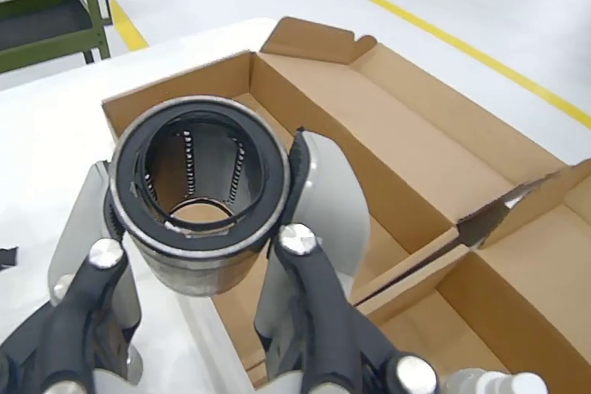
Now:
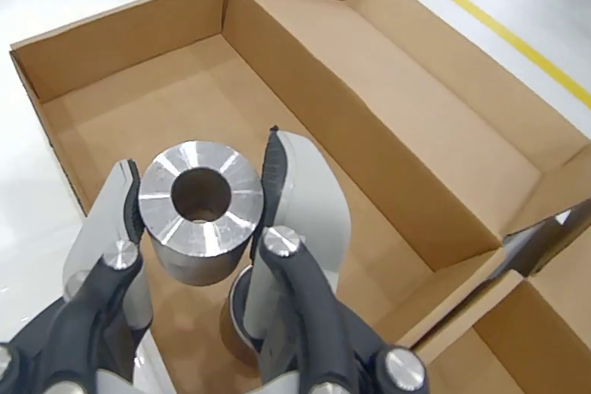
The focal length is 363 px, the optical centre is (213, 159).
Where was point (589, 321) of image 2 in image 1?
[532, 286]
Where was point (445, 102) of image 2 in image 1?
[432, 137]
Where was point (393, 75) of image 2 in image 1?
[384, 117]
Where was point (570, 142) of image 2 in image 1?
[548, 166]
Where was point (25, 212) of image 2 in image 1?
hidden
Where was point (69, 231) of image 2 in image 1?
hidden
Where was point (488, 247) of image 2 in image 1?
[445, 231]
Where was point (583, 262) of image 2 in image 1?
[537, 249]
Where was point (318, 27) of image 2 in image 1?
[321, 83]
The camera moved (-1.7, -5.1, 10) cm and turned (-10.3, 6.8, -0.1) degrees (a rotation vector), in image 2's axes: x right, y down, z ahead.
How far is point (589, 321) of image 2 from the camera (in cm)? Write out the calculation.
Match in image 1: (532, 286)
Lens distortion: too large to triangulate
Depth by eye ≈ 19.5 cm
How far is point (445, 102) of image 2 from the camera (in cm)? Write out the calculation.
Match in image 1: (432, 137)
Lens distortion: too large to triangulate
Depth by eye ≈ 36.2 cm
